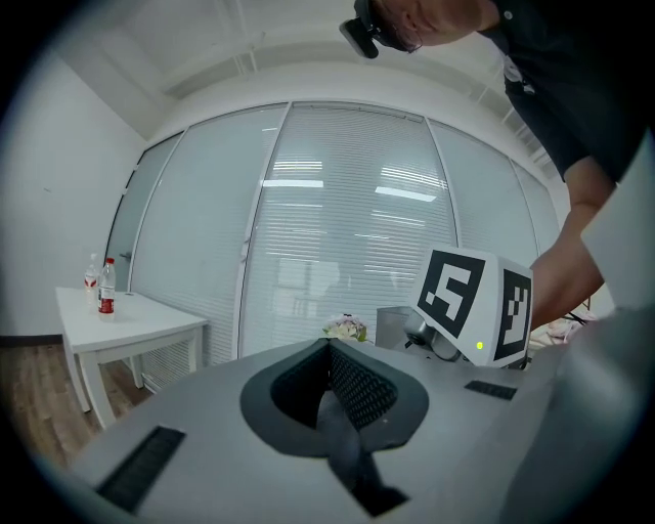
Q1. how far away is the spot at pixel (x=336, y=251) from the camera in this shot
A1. Approx. 72.7 cm

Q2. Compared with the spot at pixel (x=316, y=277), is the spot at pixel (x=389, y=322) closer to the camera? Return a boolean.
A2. True

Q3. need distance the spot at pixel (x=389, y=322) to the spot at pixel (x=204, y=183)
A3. Approx. 125.6 cm

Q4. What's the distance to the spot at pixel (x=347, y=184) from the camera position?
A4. Approx. 77.8 cm

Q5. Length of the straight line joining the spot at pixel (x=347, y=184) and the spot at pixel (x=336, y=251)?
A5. Approx. 37.7 cm

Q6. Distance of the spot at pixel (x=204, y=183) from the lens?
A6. Approx. 78.7 cm

